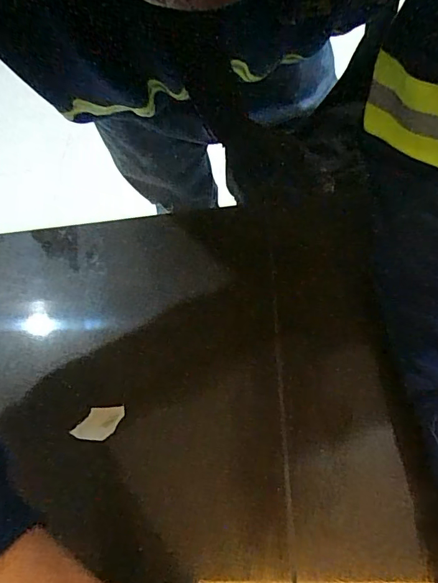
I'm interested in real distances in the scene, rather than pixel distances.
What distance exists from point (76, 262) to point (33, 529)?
26.1 centimetres

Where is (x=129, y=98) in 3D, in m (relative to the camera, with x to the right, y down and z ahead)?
(-0.074, -0.161, 0.369)

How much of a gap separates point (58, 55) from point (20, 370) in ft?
0.821

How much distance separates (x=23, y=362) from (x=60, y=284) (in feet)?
0.253

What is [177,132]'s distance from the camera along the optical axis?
26.95 inches

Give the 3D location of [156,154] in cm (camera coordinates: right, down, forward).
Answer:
(-10.6, -23.2, 75.0)

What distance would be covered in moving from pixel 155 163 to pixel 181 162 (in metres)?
0.053

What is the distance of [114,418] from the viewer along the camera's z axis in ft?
1.095

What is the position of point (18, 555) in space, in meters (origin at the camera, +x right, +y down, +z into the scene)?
(-0.090, 0.118, 0.198)

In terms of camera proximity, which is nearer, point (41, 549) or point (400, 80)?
point (41, 549)

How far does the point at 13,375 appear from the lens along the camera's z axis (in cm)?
37.6

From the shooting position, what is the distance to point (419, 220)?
29.2cm

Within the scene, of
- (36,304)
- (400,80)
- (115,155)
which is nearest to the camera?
(400,80)

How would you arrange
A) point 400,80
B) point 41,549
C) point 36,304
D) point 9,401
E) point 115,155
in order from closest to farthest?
point 41,549 < point 400,80 < point 9,401 < point 36,304 < point 115,155

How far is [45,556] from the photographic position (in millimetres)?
202

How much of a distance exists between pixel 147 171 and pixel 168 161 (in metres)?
0.041

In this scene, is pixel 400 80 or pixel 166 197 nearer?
pixel 400 80

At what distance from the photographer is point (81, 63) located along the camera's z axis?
333 millimetres

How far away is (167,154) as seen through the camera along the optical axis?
762mm

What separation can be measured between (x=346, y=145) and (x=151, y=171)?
445 millimetres

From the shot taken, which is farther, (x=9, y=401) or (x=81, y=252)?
(x=81, y=252)

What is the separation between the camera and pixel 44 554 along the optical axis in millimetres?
202

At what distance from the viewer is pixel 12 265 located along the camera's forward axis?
43.3cm
